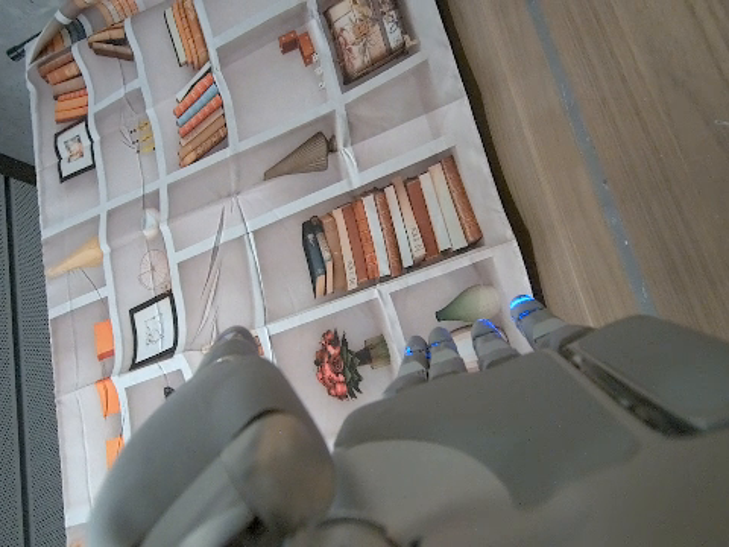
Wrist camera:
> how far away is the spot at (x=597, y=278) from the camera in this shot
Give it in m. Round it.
About 0.29 m
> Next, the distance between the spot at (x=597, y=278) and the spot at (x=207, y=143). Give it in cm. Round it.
About 64 cm
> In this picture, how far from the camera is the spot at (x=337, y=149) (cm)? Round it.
About 55 cm
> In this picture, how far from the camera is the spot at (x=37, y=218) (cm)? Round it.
About 126 cm
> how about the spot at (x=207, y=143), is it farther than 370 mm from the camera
Yep
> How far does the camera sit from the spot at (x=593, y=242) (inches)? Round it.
About 11 in
